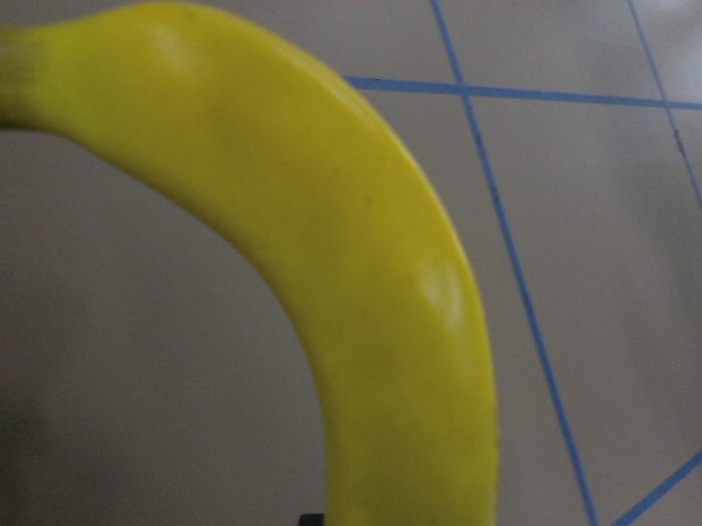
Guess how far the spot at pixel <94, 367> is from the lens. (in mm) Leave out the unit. 252
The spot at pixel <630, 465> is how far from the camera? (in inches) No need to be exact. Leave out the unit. 18
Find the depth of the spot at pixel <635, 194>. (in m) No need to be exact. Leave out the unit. 0.58
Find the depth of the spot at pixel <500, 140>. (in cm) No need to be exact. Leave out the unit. 47
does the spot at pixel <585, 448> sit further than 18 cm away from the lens yes
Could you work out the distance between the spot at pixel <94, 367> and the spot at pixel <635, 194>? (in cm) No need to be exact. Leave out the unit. 57
